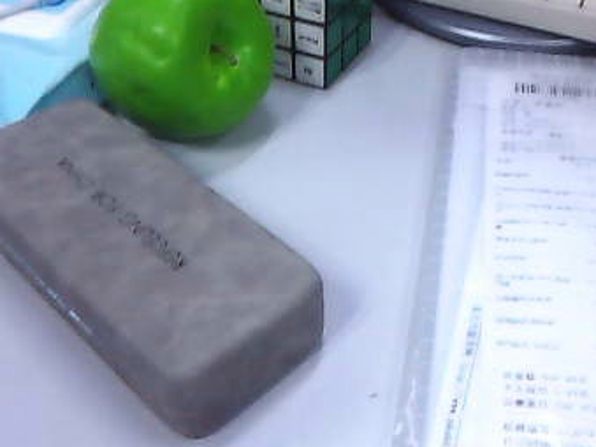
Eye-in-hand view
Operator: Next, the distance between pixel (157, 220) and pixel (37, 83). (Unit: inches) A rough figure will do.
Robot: about 4 in
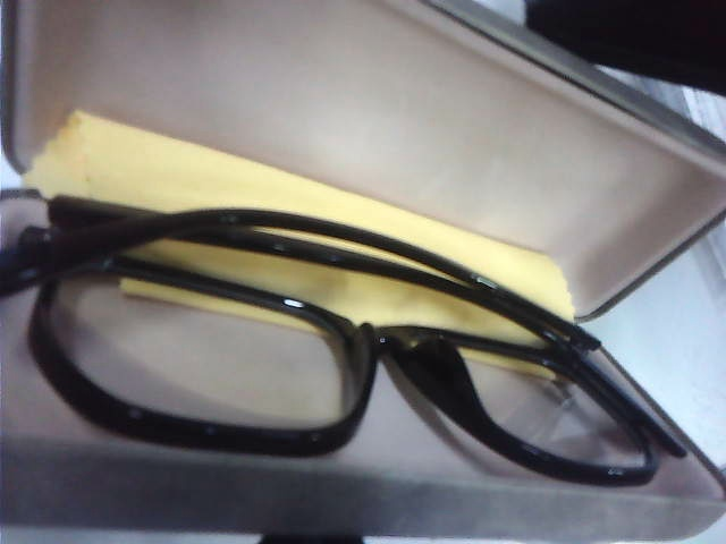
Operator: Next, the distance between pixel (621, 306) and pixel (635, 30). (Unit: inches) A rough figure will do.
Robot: about 4 in
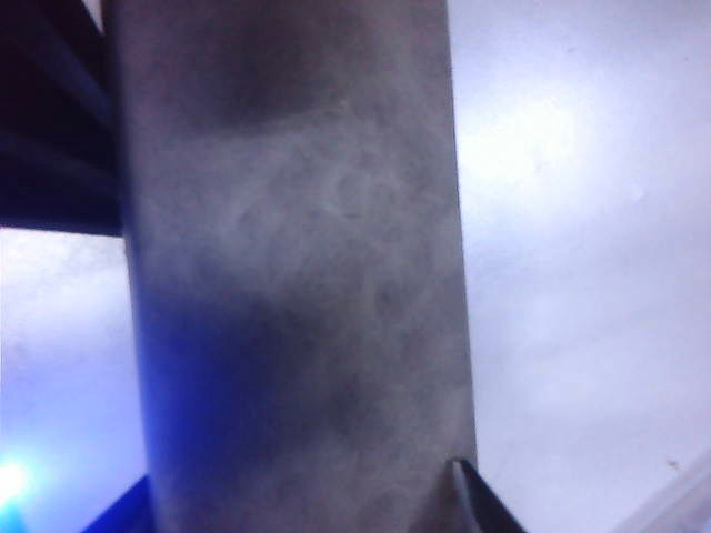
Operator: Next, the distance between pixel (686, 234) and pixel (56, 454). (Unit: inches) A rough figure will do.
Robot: about 7 in
